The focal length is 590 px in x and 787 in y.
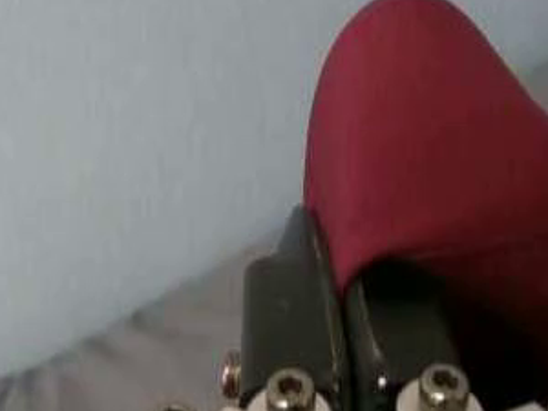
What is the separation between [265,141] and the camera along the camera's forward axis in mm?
522

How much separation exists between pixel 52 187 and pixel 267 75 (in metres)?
0.199

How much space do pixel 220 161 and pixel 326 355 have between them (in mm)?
426

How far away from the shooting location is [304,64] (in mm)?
496

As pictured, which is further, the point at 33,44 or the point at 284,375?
the point at 33,44

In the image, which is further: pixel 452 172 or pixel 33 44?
pixel 33 44

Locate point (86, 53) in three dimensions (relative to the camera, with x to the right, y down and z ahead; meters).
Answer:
(-0.147, -0.089, 0.469)

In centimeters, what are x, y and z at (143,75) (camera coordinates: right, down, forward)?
(-10.5, -7.8, 48.3)

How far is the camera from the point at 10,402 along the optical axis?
1.799ft

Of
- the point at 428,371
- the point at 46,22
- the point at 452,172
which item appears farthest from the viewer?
the point at 46,22

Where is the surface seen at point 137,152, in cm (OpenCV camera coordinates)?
(-11.7, -3.4, 51.1)

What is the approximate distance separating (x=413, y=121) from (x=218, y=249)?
440 mm

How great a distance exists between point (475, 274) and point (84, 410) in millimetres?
423

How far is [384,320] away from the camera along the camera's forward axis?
0.366 feet

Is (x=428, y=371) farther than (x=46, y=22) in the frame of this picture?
No

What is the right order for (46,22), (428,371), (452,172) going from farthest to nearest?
(46,22) → (452,172) → (428,371)

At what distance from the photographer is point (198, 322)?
19.71 inches

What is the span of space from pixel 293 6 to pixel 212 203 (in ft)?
0.496

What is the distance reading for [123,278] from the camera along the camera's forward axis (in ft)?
1.850

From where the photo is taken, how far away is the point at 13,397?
1.808 ft

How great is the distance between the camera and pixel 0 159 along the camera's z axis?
0.497 meters

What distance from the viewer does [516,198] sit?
124 mm

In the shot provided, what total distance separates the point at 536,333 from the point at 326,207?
52mm
